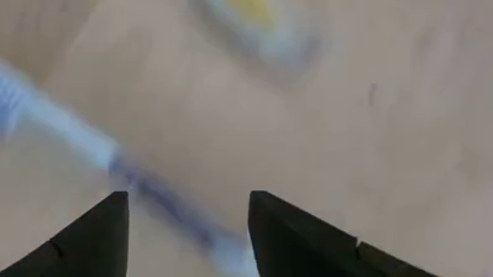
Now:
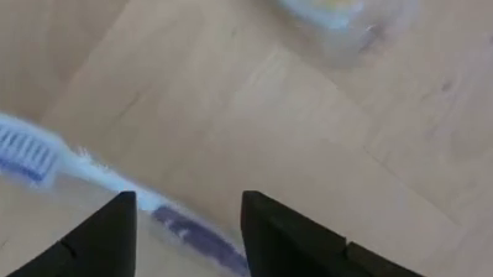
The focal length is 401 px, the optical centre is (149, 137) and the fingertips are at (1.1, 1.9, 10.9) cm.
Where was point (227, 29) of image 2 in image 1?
[178, 43]
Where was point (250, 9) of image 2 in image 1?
[198, 25]
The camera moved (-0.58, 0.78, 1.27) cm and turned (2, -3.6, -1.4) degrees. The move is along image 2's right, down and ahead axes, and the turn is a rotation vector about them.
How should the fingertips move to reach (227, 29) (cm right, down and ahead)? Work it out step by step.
Match in image 1: (178, 43)
Lens distortion: small
Without the rotation = (178, 43) rotated by (-2, 3.6, 1.4) degrees = (205, 58)
Disparity in y = 58 - 29 = 29 px
Pixels from centre = 58 - 137 = -79 px
Depth = (focal length * move down - pixels from centre * move ahead) / disparity = (401 * 0.78 - (-79) * 1.27) / 29 = (312.78 - (-100.33)) / 29 = 413.11 / 29 = 14.2 cm
Right of the camera = (x - centre x) * depth / focal length = (227 - 149) * 14.2 / 401 = 2.8 cm
Down from the camera = (y - centre y) * depth / focal length = (29 - 137) * 14.2 / 401 = -3.8 cm
From the fingertips = (right, down, depth) - fingertips = (2.8, -3.8, 14.2) - (1.1, 1.9, 10.9) = (1.7, -5.7, 3.3) cm
Between the fingers? no
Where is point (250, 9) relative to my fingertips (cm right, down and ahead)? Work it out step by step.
Match in image 1: (198, 25)
Lens distortion: small
Without the rotation = (198, 25) rotated by (-2, 3.6, 1.4) degrees = (226, 40)
Disparity in y = 40 - 9 = 31 px
Pixels from centre = 40 - 137 = -97 px
Depth = (focal length * move down - pixels from centre * move ahead) / disparity = (401 * 0.78 - (-97) * 1.27) / 31 = (312.78 - (-123.19)) / 31 = 435.97 / 31 = 14.1 cm
Right of the camera = (x - centre x) * depth / focal length = (250 - 149) * 14.1 / 401 = 3.6 cm
Down from the camera = (y - centre y) * depth / focal length = (9 - 137) * 14.1 / 401 = -4.5 cm
From the fingertips = (right, down, depth) - fingertips = (3.6, -4.5, 14.1) - (1.1, 1.9, 10.9) = (2.5, -6.4, 3.2) cm
Between the fingers? no
